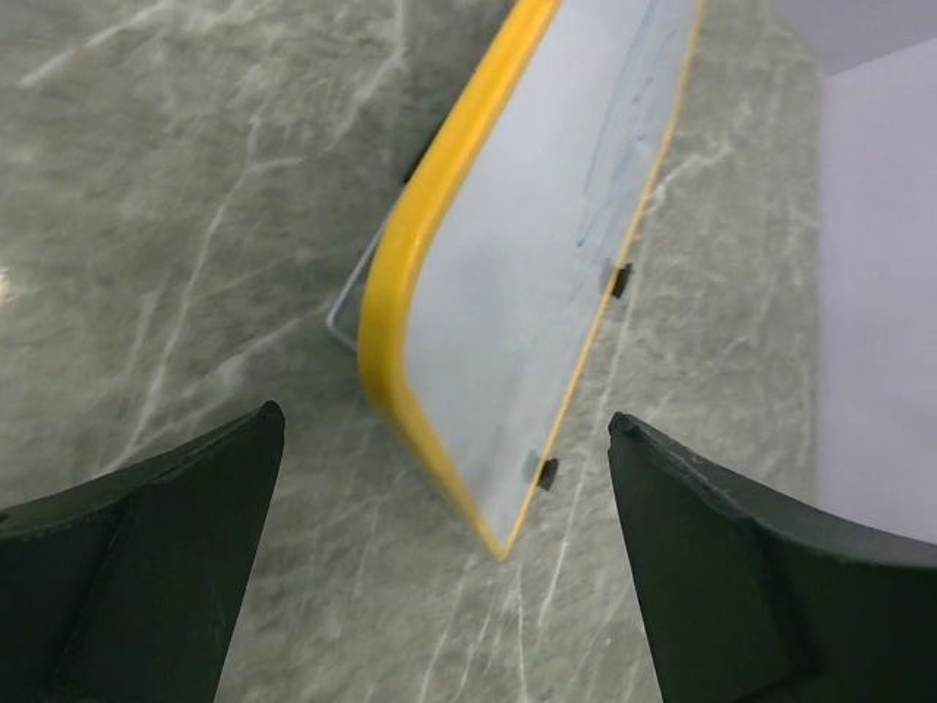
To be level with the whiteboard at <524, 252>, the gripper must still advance 3 cm.
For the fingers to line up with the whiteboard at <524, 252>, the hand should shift 2 cm right.
